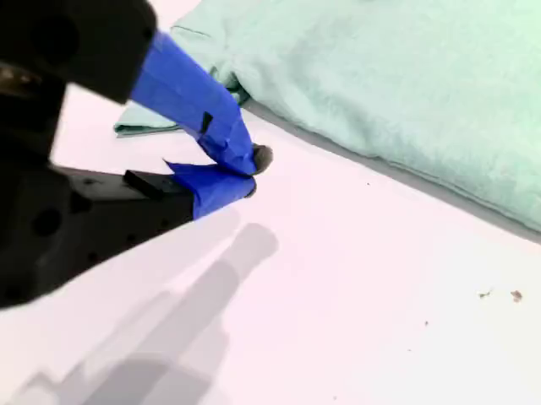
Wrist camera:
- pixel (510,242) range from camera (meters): 0.111
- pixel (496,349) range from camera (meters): 0.094
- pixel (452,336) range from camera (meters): 0.099
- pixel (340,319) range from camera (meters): 0.111
